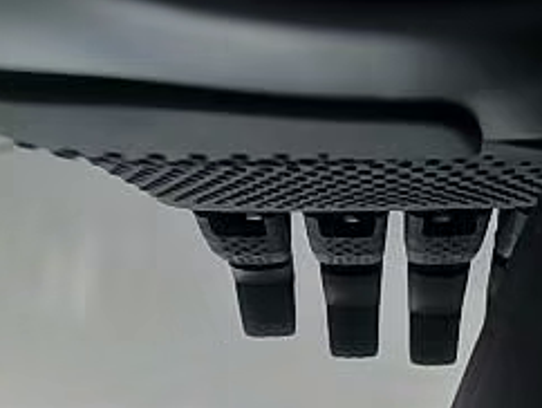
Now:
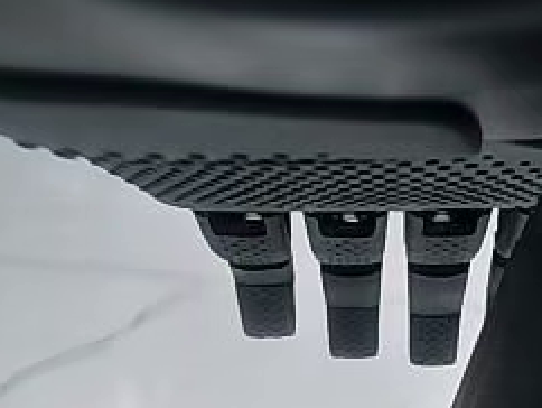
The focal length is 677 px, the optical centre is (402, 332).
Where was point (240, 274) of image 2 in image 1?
on the gripper
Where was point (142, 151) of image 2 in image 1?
on the gripper
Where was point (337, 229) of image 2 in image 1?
on the gripper
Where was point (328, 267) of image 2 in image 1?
on the gripper
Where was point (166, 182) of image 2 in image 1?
on the gripper
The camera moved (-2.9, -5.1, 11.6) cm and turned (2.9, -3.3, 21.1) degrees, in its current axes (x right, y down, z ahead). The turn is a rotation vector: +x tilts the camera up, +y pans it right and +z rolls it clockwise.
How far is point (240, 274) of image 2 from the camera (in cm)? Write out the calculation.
Same point in image 1: it moves with the camera, so can't triangulate
Depth ≈ 16.1 cm
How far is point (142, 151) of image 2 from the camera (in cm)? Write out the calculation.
Same point in image 1: it moves with the camera, so can't triangulate
Depth ≈ 7.2 cm
